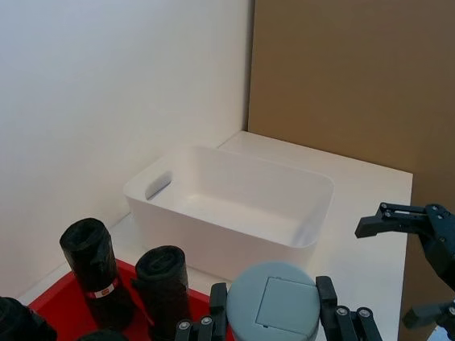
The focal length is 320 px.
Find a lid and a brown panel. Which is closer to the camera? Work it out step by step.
Lid: at (270, 310), depth ≈ 16.6 cm
Brown panel: at (378, 88), depth ≈ 76.9 cm
Comparison: 16.6 < 76.9
Closer to the camera: lid
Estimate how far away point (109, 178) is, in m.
0.53
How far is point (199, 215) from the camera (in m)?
0.61
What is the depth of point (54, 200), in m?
0.45
